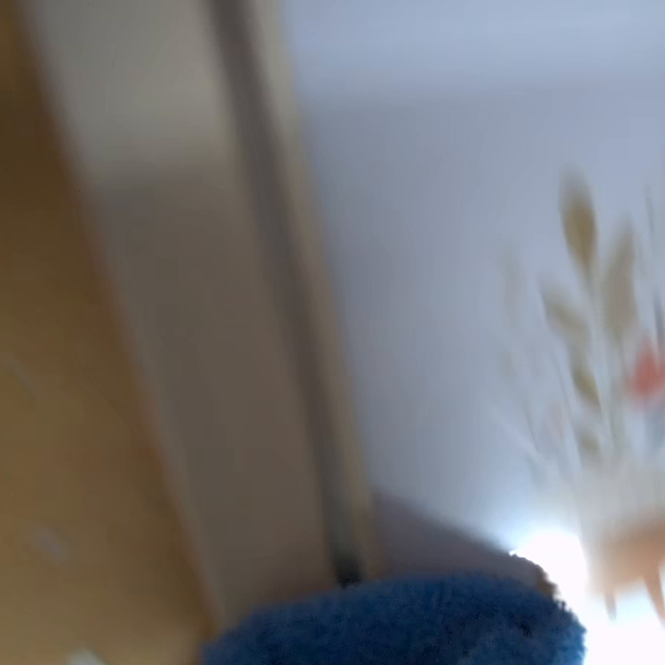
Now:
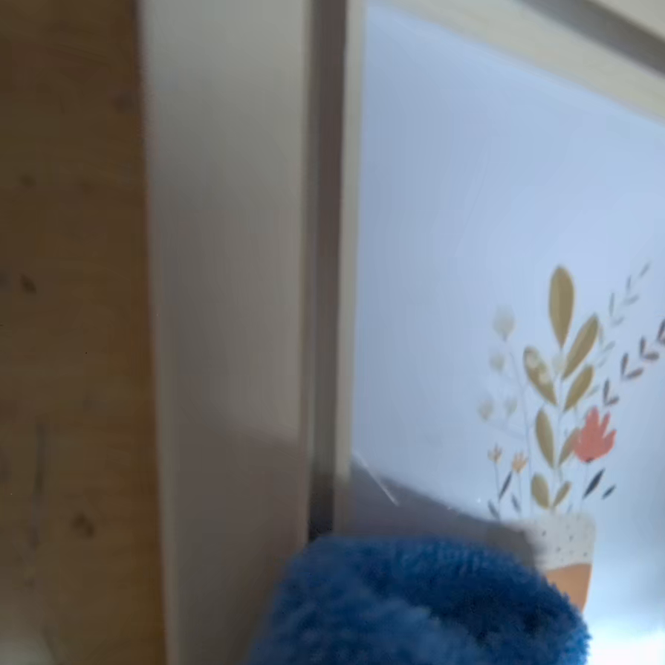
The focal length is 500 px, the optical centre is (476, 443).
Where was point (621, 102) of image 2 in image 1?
out of view
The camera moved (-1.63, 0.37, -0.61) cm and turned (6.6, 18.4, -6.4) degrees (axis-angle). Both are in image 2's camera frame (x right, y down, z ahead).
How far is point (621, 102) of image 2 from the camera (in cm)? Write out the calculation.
Same point in image 1: out of view, so can't triangulate
Depth by eye: about 9.2 cm
